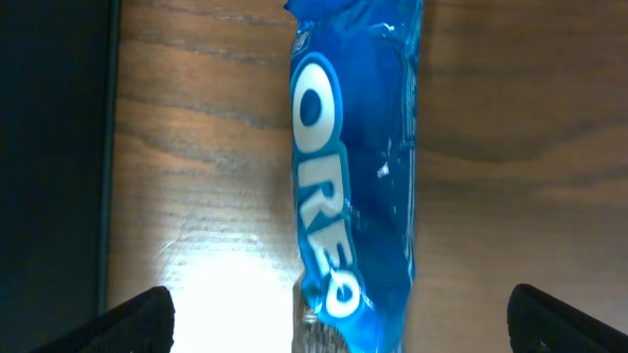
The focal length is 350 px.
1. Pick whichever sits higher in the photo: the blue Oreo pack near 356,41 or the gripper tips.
The blue Oreo pack near 356,41.
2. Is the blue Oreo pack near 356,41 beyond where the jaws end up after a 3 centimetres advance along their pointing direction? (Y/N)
Y.
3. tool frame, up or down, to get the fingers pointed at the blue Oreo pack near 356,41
Up.
